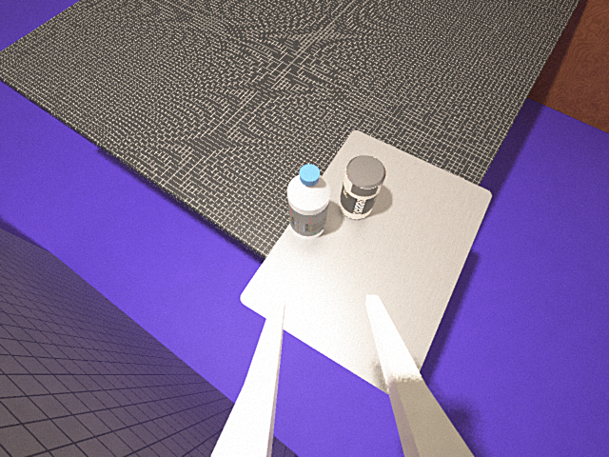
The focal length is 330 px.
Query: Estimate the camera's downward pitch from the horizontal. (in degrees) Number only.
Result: 66
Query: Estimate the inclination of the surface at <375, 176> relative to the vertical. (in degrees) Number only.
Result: 89
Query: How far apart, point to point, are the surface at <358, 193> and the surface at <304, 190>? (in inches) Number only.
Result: 4.1
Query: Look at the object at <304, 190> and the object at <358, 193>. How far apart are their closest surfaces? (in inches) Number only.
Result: 1.4
